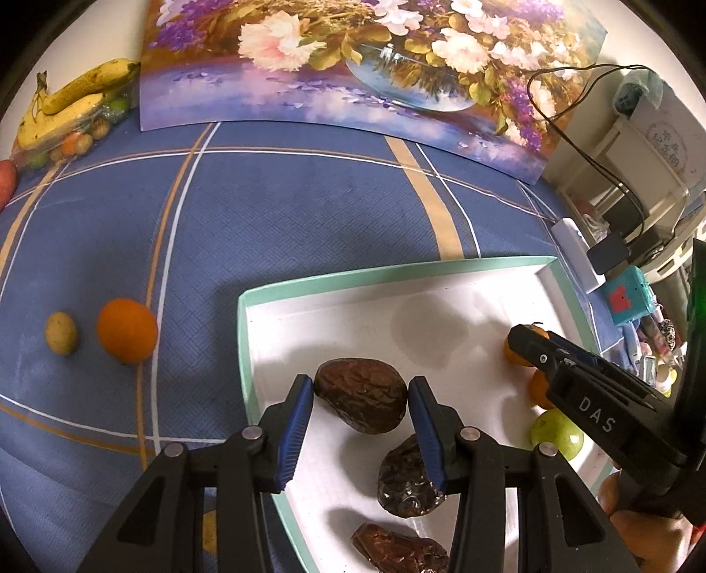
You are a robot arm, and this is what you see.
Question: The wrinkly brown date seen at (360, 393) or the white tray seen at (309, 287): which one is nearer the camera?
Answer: The wrinkly brown date

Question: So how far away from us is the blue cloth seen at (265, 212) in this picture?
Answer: ~17 centimeters

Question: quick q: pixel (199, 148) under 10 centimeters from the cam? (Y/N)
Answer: N

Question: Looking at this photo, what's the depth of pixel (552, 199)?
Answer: ~40 centimeters

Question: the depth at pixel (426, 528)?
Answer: ~11 centimeters

